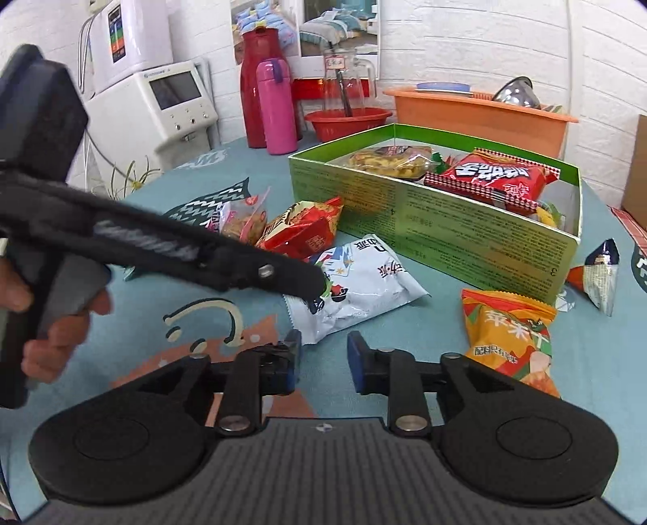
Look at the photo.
Looking at this photo, what's the depth of the counter seen at <142, 307>? Answer: 9.1 inches
Looking at this photo, what's the depth of the spot at pixel <481, 314>? Answer: 6.3 inches
Looking at this photo, what's the depth of the spot at pixel <379, 34>? Answer: 19.7 inches
Looking at this photo, what's the depth of the red basin seen at <348, 121>? Answer: 20.3 inches
Looking at this photo, what's the depth of the spot at pixel <337, 366>? Answer: 6.8 inches
Looking at this photo, what's the depth of the spot at pixel <245, 508>? Answer: 1.3 inches
